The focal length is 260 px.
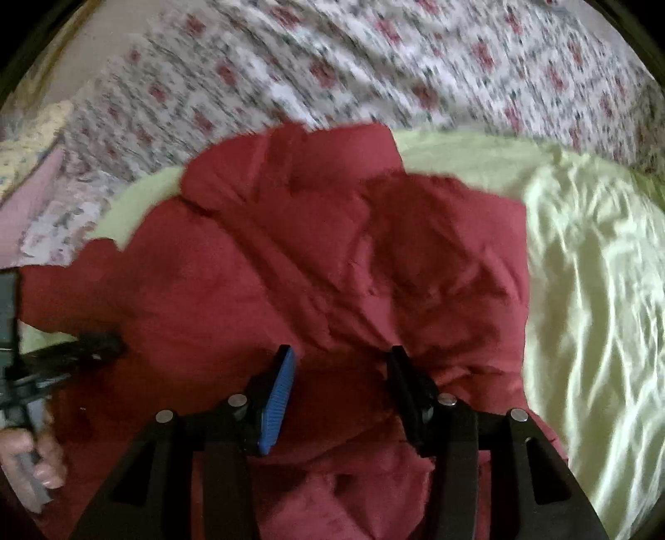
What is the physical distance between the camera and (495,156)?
263 millimetres

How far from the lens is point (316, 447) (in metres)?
0.095

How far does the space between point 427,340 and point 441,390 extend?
2.6cm

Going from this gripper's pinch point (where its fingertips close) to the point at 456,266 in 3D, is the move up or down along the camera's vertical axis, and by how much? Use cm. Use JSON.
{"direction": "up", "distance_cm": 4.6}

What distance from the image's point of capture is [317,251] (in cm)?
15.1

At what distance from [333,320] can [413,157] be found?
0.258 m

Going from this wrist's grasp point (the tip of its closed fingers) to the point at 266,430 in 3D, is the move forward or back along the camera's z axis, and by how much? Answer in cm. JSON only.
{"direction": "back", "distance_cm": 6.1}

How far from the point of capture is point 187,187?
25.3cm

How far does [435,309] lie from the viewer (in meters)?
0.125

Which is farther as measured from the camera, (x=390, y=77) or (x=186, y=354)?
(x=390, y=77)

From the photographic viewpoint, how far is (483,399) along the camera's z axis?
96mm

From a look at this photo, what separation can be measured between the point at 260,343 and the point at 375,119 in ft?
1.118

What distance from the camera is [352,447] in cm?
9.3

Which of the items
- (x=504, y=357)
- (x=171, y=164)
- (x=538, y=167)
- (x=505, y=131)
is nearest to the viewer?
(x=504, y=357)

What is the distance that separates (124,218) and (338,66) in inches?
17.86

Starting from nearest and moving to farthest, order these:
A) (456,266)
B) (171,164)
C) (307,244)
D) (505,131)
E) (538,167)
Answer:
(456,266)
(307,244)
(538,167)
(505,131)
(171,164)

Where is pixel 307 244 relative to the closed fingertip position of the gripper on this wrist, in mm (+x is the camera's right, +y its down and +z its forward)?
(-19, -61, 26)

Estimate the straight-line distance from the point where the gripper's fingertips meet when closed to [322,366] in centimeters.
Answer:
1.1

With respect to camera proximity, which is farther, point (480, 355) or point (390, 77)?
point (390, 77)

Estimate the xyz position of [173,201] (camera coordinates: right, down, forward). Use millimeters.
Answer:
(-206, -105, 265)

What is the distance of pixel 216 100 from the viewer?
29.3cm

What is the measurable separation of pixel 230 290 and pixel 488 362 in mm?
153

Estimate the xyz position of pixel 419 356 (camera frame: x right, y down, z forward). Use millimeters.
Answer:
(40, 35, 118)

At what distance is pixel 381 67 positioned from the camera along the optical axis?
0.816ft

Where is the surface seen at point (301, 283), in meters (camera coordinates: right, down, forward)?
(-0.021, 0.000, 0.150)

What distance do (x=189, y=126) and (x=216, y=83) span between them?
0.098m

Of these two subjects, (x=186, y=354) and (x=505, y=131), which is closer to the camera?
(x=186, y=354)
